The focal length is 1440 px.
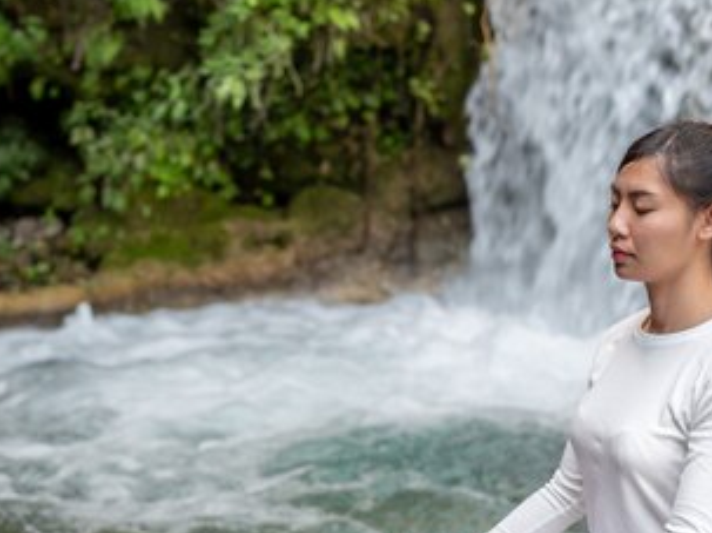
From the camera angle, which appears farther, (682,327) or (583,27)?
(583,27)

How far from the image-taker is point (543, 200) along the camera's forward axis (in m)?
9.99

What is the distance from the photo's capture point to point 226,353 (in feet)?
28.1

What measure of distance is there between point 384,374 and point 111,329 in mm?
1907

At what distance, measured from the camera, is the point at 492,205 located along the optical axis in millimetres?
10198

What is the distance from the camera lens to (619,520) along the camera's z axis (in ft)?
10.2

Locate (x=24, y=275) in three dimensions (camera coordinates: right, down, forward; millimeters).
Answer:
(-2183, 64, 9564)

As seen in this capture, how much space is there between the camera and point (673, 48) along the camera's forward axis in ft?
31.1

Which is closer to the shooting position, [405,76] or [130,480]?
[130,480]

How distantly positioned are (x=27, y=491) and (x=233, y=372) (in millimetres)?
1970

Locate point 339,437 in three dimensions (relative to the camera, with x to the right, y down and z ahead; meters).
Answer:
(-0.08, 0.85, 7.14)

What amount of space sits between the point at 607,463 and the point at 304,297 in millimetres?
6796

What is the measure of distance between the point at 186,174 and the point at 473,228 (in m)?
2.06

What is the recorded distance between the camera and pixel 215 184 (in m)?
9.97

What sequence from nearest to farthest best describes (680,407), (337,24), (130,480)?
(680,407)
(130,480)
(337,24)

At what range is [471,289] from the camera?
10108 millimetres

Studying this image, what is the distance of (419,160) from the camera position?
404 inches

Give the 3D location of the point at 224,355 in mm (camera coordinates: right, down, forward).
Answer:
(-776, 528, 8511)

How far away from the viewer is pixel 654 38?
9.56m

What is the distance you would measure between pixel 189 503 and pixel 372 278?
3.95 metres

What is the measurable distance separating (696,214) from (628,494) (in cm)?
62

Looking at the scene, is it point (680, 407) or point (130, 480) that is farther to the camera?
point (130, 480)

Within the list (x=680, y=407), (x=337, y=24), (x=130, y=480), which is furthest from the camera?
(x=337, y=24)
